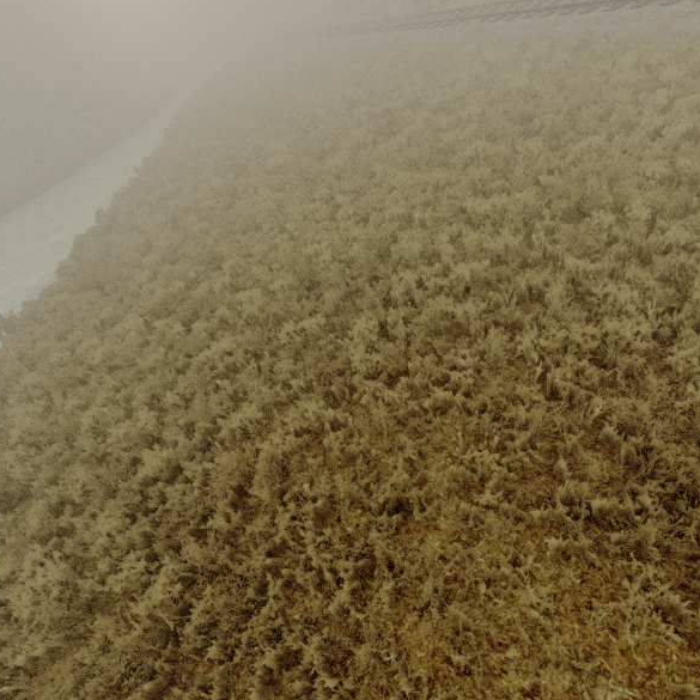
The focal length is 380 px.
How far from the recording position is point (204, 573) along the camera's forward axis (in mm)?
5234

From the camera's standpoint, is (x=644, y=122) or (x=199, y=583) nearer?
(x=199, y=583)

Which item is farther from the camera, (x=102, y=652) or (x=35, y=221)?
(x=35, y=221)

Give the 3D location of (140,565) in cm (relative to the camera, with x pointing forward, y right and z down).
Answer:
(505, -280, 288)

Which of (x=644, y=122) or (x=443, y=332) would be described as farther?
(x=644, y=122)

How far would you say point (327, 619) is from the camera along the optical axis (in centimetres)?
437

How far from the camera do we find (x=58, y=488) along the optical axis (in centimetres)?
687

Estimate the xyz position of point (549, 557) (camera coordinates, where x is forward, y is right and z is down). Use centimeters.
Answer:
(408, 216, 224)

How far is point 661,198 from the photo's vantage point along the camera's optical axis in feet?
21.7

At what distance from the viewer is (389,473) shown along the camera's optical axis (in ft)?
16.5

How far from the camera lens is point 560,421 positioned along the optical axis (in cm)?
483

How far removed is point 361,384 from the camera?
6477mm

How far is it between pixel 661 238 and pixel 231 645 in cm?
857

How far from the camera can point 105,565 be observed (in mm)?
5513

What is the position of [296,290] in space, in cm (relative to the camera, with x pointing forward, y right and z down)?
(881, -124, -136)

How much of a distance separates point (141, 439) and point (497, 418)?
6.17 m

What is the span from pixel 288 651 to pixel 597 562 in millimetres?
3426

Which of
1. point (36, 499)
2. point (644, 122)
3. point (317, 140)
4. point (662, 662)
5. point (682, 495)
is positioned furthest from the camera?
point (317, 140)

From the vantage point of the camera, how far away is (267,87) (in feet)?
91.3

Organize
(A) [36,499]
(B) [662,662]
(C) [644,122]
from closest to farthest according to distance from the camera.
1. (B) [662,662]
2. (A) [36,499]
3. (C) [644,122]

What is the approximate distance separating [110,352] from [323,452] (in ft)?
23.8
